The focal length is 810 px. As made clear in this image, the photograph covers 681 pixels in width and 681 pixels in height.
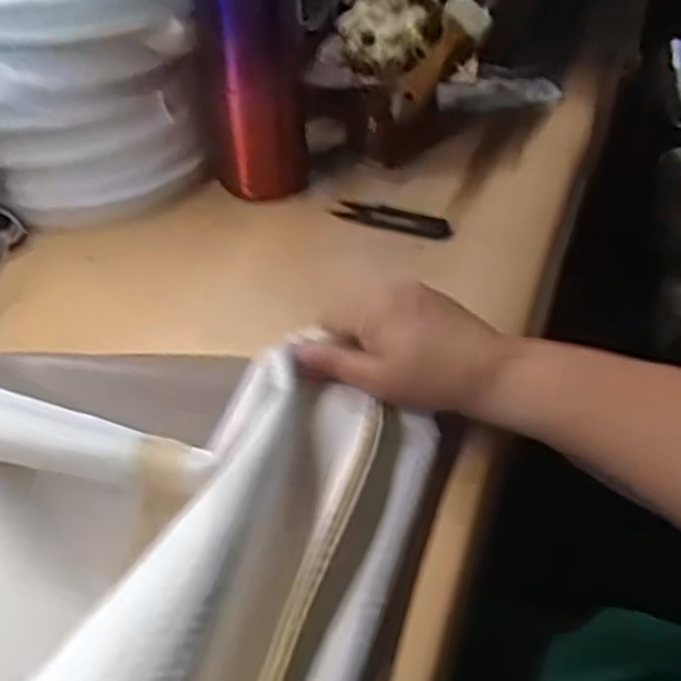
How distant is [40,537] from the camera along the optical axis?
1.193 ft

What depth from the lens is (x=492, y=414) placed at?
0.39 metres

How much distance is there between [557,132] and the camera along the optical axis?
69.6cm

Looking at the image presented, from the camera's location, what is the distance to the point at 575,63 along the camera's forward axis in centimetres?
77.9

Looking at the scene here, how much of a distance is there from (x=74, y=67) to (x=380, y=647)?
430 millimetres

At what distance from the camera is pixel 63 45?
546 millimetres

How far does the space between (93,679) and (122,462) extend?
0.11 metres

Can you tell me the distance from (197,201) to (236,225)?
3.6cm

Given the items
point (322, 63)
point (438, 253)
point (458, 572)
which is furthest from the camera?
point (322, 63)

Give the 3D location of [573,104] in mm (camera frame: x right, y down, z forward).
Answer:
(203, -202, 727)

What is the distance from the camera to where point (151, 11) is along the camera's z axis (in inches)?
21.74

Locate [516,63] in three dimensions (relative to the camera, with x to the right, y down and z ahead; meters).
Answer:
(0.161, -0.251, 0.768)

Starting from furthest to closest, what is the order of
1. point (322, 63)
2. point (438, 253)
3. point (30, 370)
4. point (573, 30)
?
point (573, 30), point (322, 63), point (438, 253), point (30, 370)

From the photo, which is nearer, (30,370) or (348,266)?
(30,370)

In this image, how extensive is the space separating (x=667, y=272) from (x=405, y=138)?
37.7 centimetres

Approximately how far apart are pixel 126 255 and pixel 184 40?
156mm

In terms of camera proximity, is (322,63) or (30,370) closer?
(30,370)

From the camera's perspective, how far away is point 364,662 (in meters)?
0.33

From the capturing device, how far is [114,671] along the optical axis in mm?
281

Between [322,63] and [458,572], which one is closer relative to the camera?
[458,572]

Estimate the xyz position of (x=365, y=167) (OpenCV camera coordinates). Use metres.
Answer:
(0.019, -0.133, 0.647)

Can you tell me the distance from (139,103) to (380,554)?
1.269ft

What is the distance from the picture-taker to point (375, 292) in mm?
578
